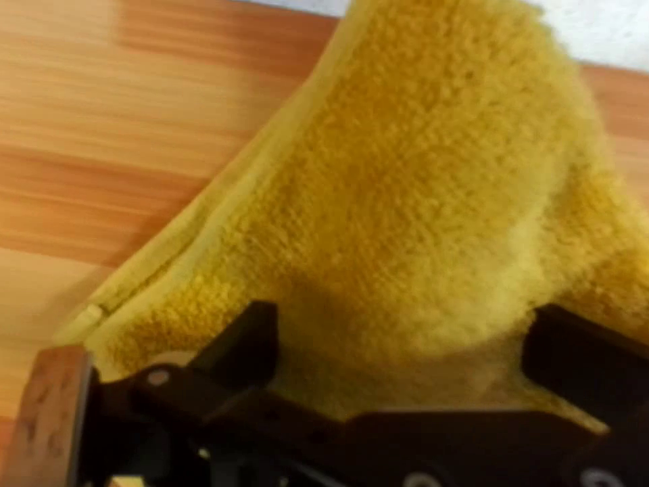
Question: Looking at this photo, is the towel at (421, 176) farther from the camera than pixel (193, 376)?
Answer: yes

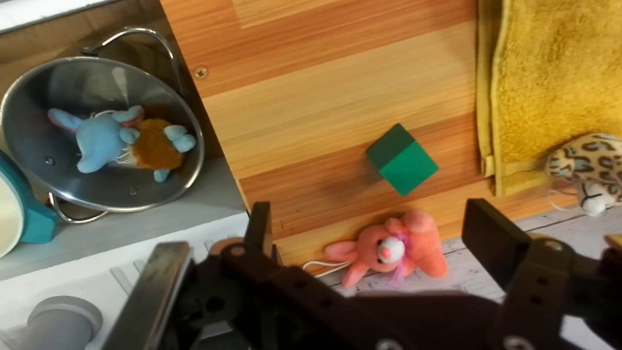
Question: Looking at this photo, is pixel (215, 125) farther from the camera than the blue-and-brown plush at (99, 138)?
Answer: no

